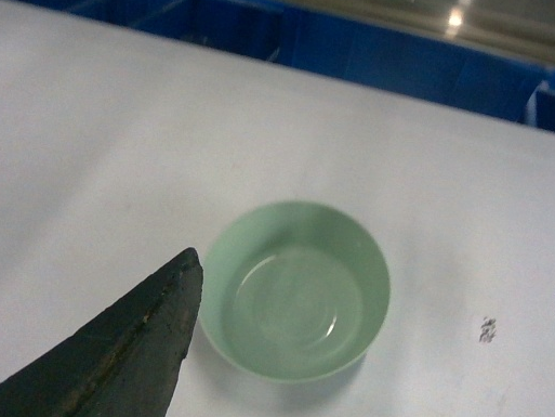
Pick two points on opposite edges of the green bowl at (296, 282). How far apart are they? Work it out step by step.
True span ≈ 11.8 cm
Endpoints: (288, 382), (304, 202)
Span in the image = √((304 - 288)² + (382 - 202)²) = 181 px
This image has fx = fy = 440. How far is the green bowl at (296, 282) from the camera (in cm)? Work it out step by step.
Distance from the camera = focal length · true span / span in the image = 440 · 11.8 / 181 = 28.7 cm
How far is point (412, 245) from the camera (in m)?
0.36
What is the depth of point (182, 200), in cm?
36.1
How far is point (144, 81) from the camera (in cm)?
45.4
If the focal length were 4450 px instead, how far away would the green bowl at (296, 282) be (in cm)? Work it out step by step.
Distance from the camera = focal length · true span / span in the image = 4450 · 11.8 / 181 = 290.1 cm
